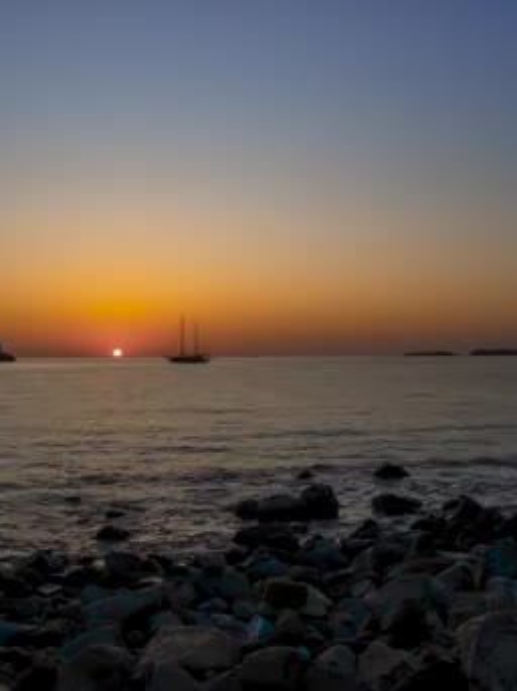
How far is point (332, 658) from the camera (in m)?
6.254
